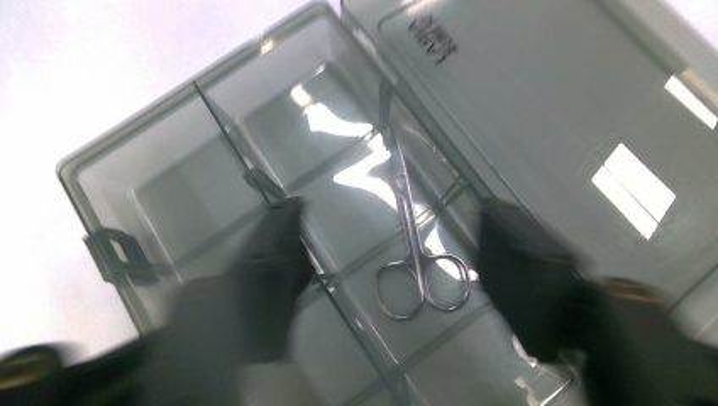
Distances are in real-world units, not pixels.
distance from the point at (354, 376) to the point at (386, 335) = 2.2 cm
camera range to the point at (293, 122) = 18.5 cm
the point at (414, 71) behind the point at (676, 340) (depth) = 12.8 cm
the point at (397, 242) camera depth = 17.0 cm
